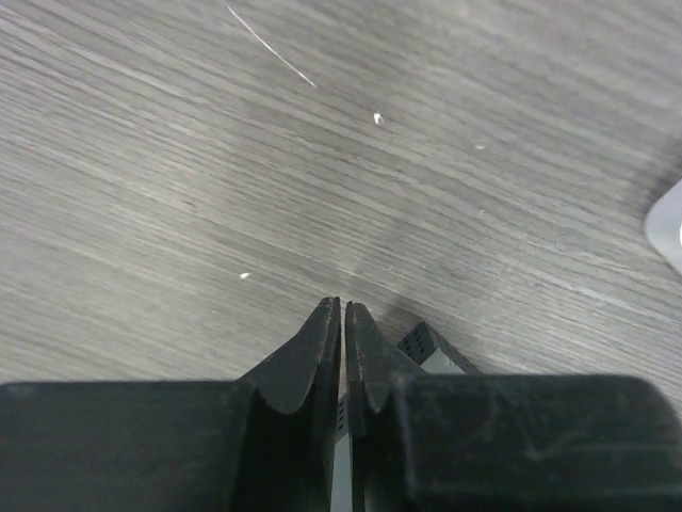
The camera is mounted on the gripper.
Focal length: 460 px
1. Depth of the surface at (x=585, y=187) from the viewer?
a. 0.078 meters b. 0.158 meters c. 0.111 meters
b
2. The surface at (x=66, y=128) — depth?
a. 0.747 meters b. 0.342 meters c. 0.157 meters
c
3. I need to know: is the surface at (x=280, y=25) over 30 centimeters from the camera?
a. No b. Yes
a
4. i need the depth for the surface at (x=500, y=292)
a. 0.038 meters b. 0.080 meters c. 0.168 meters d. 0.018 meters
c
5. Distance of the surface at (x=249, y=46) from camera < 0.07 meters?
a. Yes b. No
b
